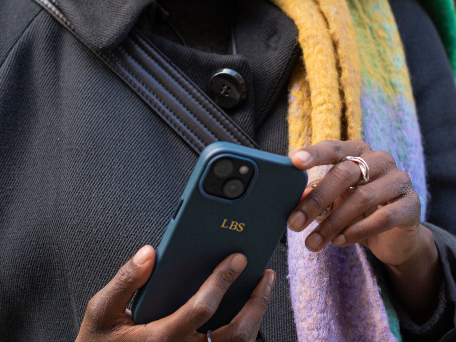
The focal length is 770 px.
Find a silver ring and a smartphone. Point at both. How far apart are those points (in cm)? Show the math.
Silver ring: at (361, 169), depth ≈ 59.1 cm
Smartphone: at (221, 229), depth ≈ 56.8 cm
Offset across the image ≈ 11.5 cm
Depth offset = 59.1 - 56.8 = 2.3 cm
Distance = sqrt(offset across the image^2 + depth offset^2) = sqrt(11.5^2 + 2.3^2) = 11.7 cm
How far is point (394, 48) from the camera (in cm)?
81.4
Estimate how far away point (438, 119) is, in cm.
84.2
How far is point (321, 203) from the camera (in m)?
0.57
